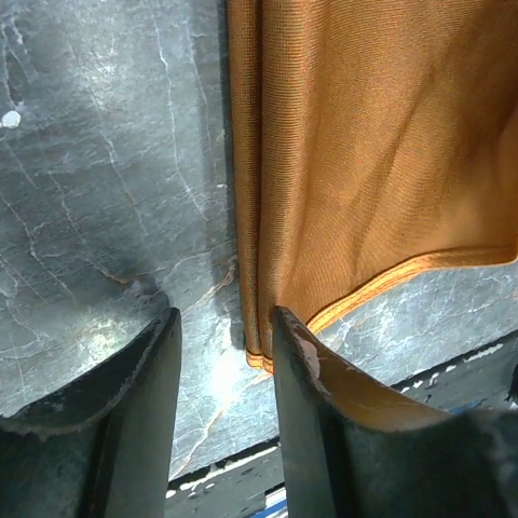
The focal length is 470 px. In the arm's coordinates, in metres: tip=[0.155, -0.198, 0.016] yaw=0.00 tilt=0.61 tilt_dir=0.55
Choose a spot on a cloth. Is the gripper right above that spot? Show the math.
Cloth: at (440, 118)
Spot straight below the gripper: (207, 299)
Gap right in the image ≈ 0.096 m
Gap up in the image ≈ 0.047 m
Image right, in the arm's axes = (cos(yaw), sin(yaw)) = (cos(0.00), sin(0.00)) = (1.000, 0.000)
Image up, in the arm's axes = (-sin(yaw), cos(yaw)) = (0.000, 1.000)
Move = gap right * image right + gap up * image up = 0.096 * (1.000, 0.000) + 0.047 * (0.000, 1.000) = (0.096, 0.047) m
Goal = tip + move = (0.155, -0.198) + (0.096, 0.047) = (0.251, -0.151) m
Length of the move = sqrt(0.096^2 + 0.047^2) = 0.107 m
Lined up (within 0.02 m)? 0.107 >= 0.02, so no
